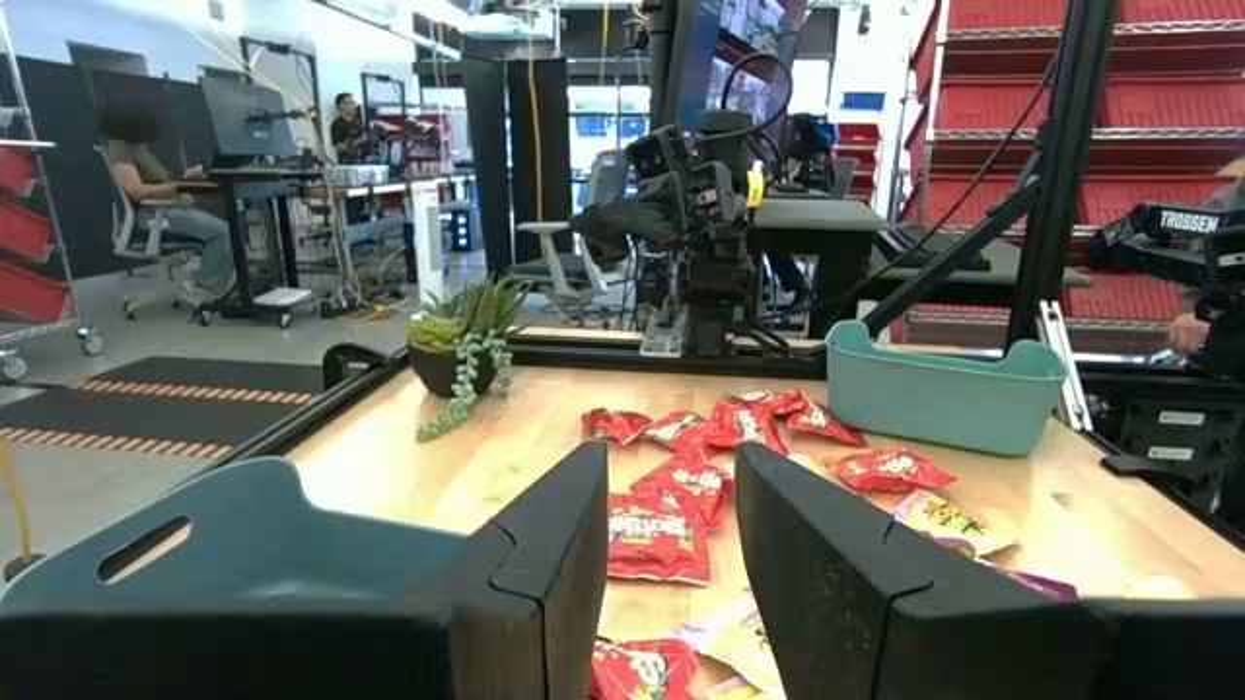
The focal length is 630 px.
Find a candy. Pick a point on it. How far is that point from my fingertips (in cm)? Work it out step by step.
Where the fingertips would meet: at (686, 467), depth ≈ 11.0 cm
Candy: at (619, 426), depth ≈ 57.5 cm
Ahead = object depth - fingertip depth = 57.5 - 11.0 = 46.5 cm
Right of the fingertips ≈ -1.8 cm
Down from the fingertips ≈ 4.5 cm
Straight-line distance = sqrt(ahead^2 + right^2 + down^2) = sqrt(46.5^2 + (-1.8)^2 + 4.5^2) = 46.8 cm
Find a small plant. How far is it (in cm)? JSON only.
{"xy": [463, 327], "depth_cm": 65.8}
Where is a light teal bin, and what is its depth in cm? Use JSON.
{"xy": [975, 405], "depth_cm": 54.5}
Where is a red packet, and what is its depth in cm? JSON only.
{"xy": [658, 537], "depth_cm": 39.7}
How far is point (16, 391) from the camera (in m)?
2.976
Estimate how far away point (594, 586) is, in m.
0.084
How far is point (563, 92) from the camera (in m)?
3.265
